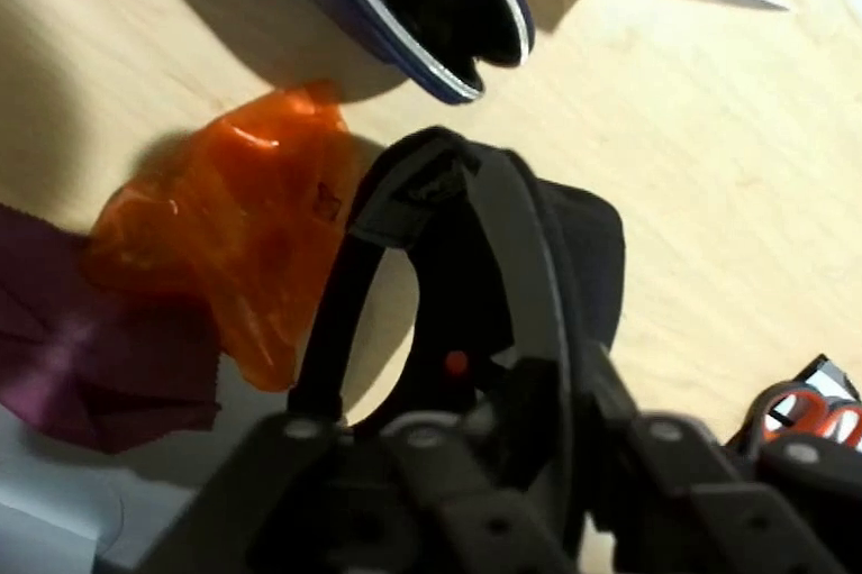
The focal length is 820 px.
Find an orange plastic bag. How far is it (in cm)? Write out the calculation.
Pixel: (251, 224)
Endpoints: (195, 298), (334, 88)
Apparent span = √((334 - 195)² + (298 - 88)²) = 252 px
Actual span ≈ 12.0 cm
Depth = focal length · actual span / apparent span = 820 · 12.0 / 252 = 39.0 cm
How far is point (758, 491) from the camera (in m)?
0.107
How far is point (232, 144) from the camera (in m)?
0.374
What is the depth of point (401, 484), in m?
0.115
